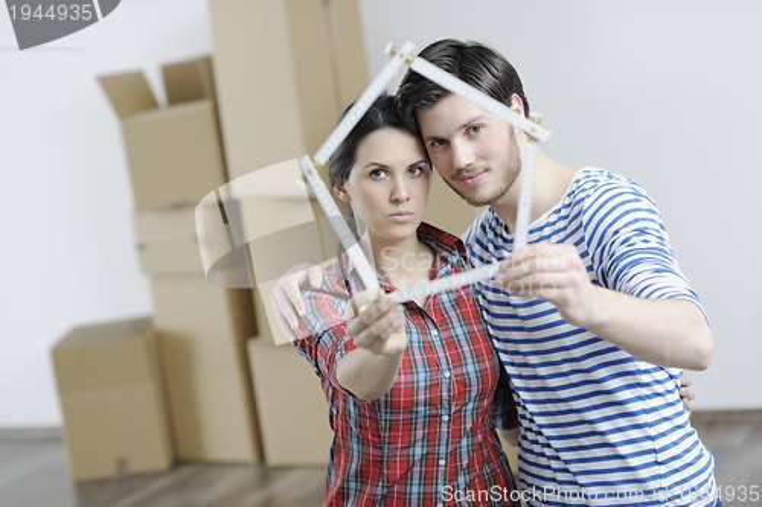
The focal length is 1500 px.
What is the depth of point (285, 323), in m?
2.395
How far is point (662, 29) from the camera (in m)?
2.999
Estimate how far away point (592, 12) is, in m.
3.119
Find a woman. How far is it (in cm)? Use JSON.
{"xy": [409, 347], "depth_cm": 238.7}
